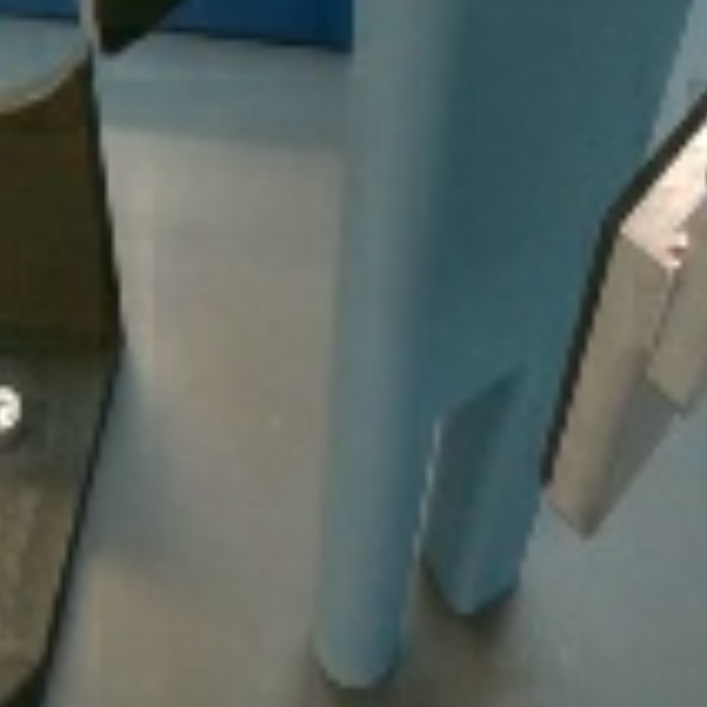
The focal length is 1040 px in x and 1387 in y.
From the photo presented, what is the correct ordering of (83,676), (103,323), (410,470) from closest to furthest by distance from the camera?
(410,470)
(83,676)
(103,323)

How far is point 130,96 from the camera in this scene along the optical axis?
32.3 cm

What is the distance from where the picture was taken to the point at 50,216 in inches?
9.66

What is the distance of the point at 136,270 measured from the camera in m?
0.291

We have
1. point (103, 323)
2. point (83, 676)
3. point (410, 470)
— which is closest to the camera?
point (410, 470)

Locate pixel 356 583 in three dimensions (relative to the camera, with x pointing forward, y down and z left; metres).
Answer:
(0.209, 0.035, -0.001)

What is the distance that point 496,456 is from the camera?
209 millimetres

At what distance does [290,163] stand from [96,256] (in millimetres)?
80

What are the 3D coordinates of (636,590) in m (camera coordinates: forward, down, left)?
(0.256, 0.043, -0.069)

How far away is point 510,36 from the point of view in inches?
5.23

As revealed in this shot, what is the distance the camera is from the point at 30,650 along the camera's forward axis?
0.749 feet

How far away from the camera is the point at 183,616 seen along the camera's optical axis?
0.796ft

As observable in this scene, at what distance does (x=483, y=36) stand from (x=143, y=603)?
0.494 feet

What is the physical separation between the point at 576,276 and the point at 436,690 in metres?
0.090

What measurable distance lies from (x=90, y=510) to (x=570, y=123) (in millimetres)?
149

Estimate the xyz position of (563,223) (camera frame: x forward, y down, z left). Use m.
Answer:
(0.169, -0.015, -0.033)

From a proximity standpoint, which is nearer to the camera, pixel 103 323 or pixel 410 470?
pixel 410 470

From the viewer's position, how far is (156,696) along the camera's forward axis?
0.763 feet

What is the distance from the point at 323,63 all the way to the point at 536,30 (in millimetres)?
206

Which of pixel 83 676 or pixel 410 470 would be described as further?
pixel 83 676

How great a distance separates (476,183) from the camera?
0.148 meters

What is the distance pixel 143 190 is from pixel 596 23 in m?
0.188
